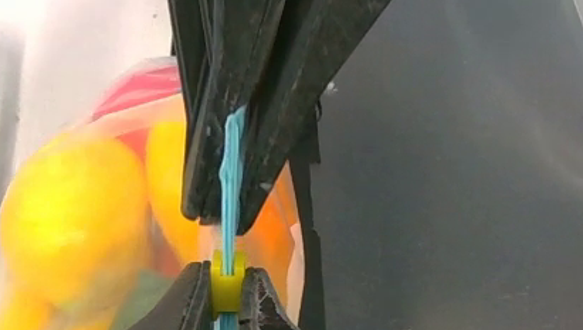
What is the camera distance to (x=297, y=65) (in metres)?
0.138

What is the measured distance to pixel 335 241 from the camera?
0.515 metres

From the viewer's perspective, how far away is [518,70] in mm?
722

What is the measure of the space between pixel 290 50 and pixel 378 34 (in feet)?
1.811

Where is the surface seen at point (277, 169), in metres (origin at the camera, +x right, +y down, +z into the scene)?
(-0.004, 0.001, 0.148)

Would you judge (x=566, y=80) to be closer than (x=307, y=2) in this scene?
No

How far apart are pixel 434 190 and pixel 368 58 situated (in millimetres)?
158

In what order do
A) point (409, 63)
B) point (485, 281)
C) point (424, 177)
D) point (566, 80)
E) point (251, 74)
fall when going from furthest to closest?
point (566, 80)
point (409, 63)
point (424, 177)
point (485, 281)
point (251, 74)

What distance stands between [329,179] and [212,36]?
16.22 inches

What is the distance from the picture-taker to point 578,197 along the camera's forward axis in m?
0.643

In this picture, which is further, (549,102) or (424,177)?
(549,102)

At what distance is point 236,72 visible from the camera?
13.6cm

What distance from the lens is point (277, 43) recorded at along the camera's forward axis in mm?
147

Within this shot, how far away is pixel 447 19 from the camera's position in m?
0.730

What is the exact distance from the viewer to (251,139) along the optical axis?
0.481 ft

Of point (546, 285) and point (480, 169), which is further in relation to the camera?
point (480, 169)

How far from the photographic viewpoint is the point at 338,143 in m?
0.574

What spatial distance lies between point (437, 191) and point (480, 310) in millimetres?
116

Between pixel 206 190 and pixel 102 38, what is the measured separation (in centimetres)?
44.9

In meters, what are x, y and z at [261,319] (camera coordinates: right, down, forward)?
(-0.005, 0.027, 0.104)

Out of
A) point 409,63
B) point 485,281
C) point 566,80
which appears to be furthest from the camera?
point 566,80

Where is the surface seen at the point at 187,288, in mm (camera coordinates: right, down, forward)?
(-21, 25, 121)

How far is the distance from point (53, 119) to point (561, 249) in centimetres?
47.8
